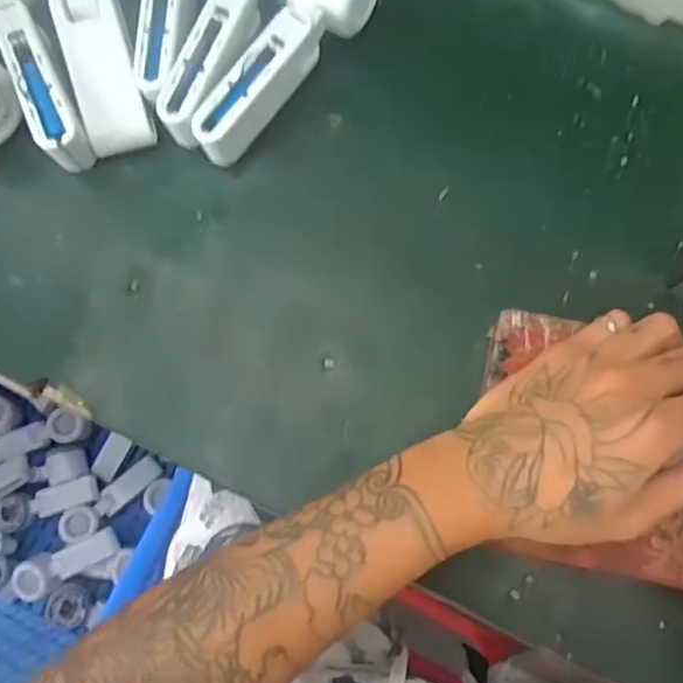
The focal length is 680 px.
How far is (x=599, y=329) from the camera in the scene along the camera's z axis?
34.7 centimetres

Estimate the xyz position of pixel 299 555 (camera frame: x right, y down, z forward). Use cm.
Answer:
(-1.9, 10.1, 32.3)

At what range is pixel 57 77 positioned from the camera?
1.392ft

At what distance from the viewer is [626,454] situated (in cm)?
29.3

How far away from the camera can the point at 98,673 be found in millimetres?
312

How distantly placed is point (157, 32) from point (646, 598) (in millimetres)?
449

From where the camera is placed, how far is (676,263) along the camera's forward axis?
416 millimetres

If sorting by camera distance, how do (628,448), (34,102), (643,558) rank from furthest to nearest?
(34,102), (643,558), (628,448)

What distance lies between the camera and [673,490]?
312 mm

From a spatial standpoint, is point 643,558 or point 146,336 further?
point 146,336

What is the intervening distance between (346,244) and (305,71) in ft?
0.392

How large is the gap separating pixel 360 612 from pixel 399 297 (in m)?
0.191

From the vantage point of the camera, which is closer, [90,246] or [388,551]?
[388,551]

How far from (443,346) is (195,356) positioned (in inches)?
6.04

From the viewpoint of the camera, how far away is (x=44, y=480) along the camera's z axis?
110.3 centimetres

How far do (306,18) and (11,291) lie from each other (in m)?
0.248

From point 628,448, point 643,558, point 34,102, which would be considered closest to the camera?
point 628,448

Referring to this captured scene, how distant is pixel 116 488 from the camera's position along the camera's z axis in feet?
3.630

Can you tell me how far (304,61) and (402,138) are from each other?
80 mm

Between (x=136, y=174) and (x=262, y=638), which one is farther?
(x=136, y=174)

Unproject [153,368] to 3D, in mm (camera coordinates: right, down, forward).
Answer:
(-114, 16, 423)

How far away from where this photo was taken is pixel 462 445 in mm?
329

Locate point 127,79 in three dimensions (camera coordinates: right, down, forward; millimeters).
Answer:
(-134, -165, 436)
